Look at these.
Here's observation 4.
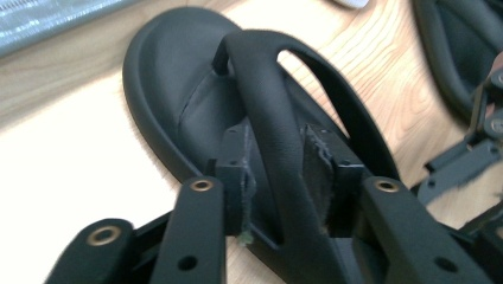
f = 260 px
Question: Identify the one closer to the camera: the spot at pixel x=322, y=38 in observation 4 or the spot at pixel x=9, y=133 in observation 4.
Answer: the spot at pixel x=9, y=133 in observation 4

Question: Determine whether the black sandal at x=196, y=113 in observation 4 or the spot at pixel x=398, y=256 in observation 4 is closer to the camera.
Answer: the spot at pixel x=398, y=256 in observation 4

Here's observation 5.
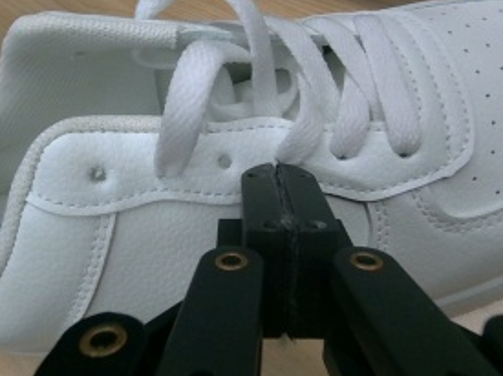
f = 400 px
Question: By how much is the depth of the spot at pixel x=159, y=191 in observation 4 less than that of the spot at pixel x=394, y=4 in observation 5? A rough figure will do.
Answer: 5 centimeters

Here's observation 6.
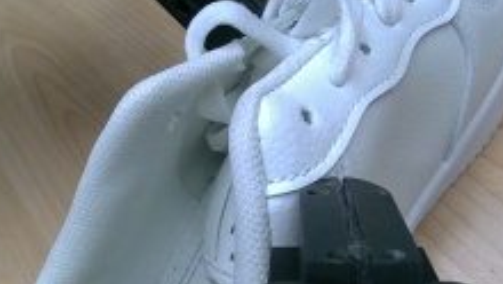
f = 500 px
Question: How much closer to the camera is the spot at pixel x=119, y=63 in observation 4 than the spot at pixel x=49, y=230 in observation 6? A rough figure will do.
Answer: 7 centimeters

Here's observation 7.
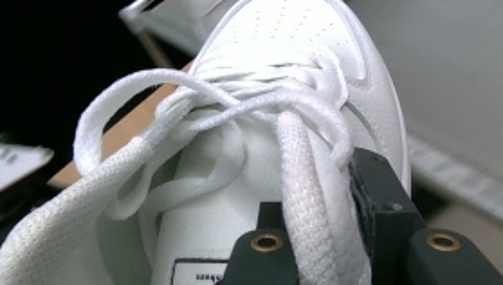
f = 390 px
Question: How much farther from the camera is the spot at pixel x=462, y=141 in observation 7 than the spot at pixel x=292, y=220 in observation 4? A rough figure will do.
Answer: 10 centimeters

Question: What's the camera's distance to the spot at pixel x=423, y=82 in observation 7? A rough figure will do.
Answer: approximately 25 centimeters

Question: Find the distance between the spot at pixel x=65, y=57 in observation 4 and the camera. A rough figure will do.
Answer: approximately 17 centimeters

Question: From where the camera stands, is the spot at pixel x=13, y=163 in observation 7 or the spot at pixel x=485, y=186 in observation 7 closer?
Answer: the spot at pixel x=485, y=186 in observation 7

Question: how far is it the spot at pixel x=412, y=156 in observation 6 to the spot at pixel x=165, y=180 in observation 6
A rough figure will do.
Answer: approximately 8 centimeters

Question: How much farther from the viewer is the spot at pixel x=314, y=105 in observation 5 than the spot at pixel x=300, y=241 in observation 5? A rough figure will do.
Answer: approximately 4 centimeters

